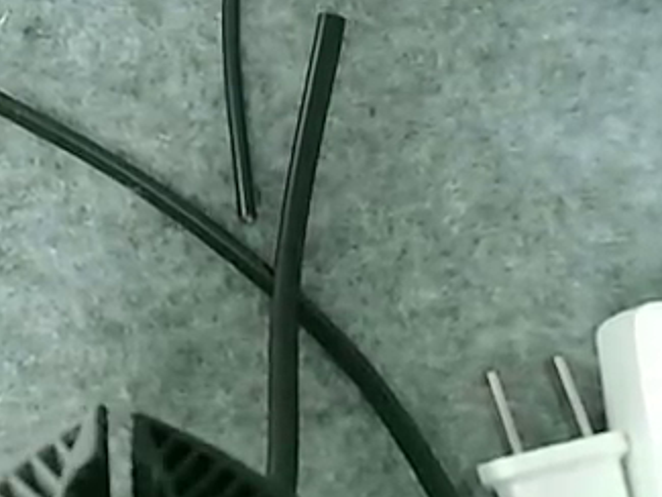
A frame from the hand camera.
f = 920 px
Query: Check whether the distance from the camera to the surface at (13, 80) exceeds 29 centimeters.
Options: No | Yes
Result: No
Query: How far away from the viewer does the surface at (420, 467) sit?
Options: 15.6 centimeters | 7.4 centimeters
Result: 15.6 centimeters
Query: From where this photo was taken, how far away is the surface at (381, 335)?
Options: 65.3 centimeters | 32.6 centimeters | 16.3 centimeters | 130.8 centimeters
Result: 16.3 centimeters
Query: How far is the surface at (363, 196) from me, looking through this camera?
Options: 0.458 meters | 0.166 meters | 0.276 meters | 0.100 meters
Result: 0.166 meters
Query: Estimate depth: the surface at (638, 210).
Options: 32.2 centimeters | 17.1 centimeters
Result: 17.1 centimeters
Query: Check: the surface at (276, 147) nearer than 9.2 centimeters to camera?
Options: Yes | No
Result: No
